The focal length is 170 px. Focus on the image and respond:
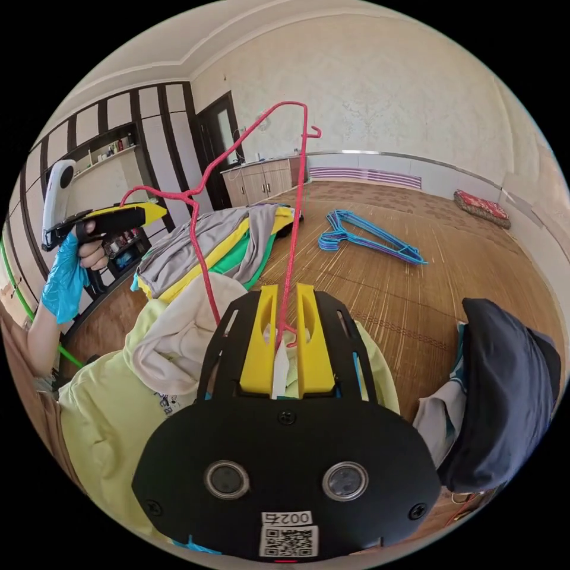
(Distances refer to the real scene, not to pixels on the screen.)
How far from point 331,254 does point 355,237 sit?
0.374 ft

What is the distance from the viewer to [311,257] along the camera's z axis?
54.5 centimetres

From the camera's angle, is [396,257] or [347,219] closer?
[396,257]

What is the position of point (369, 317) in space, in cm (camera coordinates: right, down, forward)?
(18.0, 6.6, 33.7)

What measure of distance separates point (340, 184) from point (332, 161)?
1.525 ft

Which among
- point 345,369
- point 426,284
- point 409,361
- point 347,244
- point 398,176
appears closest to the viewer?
point 345,369

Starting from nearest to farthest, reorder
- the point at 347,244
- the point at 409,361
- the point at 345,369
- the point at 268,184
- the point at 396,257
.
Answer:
the point at 345,369 → the point at 409,361 → the point at 396,257 → the point at 347,244 → the point at 268,184

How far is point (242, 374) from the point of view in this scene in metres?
0.062

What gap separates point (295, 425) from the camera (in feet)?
0.139

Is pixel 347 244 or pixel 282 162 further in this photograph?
pixel 282 162

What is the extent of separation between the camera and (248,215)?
64.0cm

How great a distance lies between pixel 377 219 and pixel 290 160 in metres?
1.515

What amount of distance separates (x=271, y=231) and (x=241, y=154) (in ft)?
9.224

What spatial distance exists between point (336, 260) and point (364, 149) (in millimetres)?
1945

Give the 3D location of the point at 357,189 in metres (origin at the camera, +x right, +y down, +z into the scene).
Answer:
(0.707, -0.995, 1.425)

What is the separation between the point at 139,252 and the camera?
241.7 centimetres

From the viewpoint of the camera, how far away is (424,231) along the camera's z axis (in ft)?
2.083

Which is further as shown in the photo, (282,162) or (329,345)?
(282,162)

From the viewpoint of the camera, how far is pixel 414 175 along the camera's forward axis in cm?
129.2

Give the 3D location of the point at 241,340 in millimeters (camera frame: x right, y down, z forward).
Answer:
(-22, 25, 76)

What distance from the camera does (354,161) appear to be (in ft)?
5.236

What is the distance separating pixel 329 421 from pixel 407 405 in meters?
0.282

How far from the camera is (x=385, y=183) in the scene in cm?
152.4
